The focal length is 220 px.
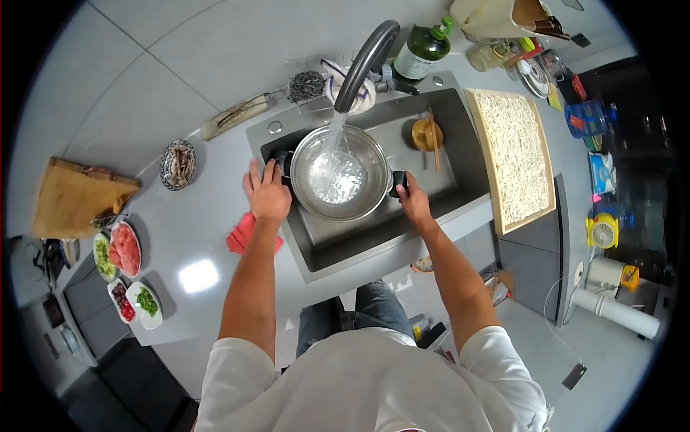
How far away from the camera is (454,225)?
1.977 ft

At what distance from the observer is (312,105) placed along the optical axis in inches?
20.89

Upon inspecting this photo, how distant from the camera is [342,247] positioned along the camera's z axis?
0.750 m

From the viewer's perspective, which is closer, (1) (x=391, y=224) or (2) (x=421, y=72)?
(2) (x=421, y=72)

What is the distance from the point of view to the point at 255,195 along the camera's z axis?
50.6 cm

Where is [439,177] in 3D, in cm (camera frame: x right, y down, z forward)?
(35.6, -15.1, 76.1)

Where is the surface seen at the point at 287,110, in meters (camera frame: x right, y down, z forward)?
(-0.150, -0.287, 0.525)

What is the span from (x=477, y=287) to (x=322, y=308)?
49.0 centimetres

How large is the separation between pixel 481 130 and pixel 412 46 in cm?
34.0

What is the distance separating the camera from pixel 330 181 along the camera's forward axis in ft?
2.453

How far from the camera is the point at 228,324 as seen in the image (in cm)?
25.9

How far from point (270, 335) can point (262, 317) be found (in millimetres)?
31

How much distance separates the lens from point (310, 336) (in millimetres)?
581

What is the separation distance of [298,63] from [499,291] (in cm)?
173.4

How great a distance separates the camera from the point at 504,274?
1.320 meters

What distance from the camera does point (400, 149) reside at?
2.526 ft

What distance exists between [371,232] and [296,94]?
51.0cm

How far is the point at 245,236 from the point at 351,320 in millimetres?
389

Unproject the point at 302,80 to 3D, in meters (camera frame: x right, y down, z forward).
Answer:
(-0.086, -0.286, 0.389)
